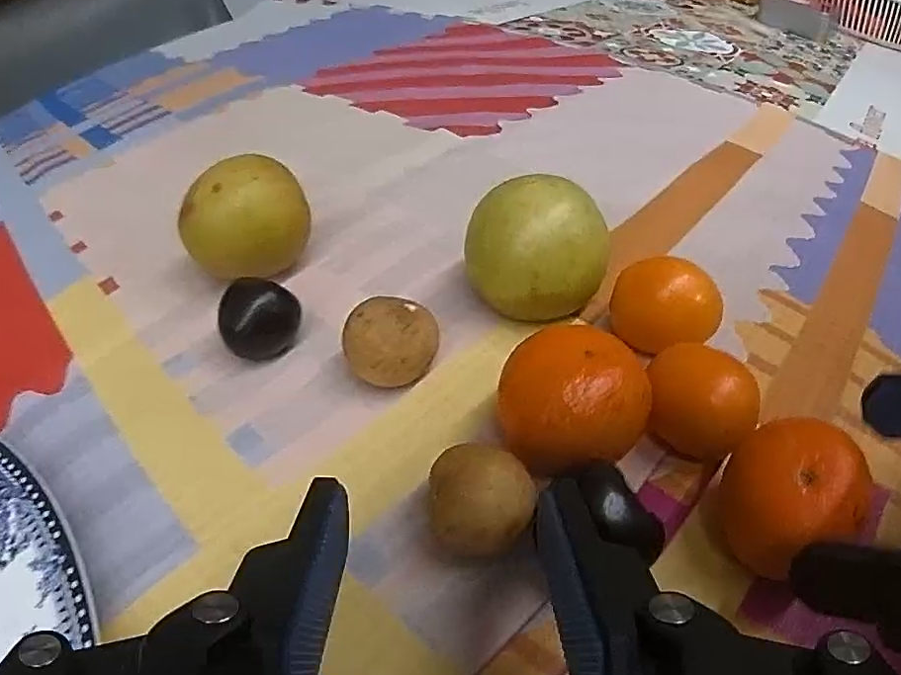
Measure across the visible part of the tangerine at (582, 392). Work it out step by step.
Actual size ≈ 3.9 cm
Edges: (497, 412), (646, 378)
Apparent size = √((646 - 497)² + (412 - 378)²) = 153 px
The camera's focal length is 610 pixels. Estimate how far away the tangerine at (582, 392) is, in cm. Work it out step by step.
Depth = focal length · actual size / apparent size = 610 · 3.9 / 153 = 15.5 cm
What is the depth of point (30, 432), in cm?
17.3
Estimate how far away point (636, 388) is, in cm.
14.4
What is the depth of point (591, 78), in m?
0.38
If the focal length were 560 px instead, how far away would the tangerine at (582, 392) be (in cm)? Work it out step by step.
Depth = focal length · actual size / apparent size = 560 · 3.9 / 153 = 14.3 cm
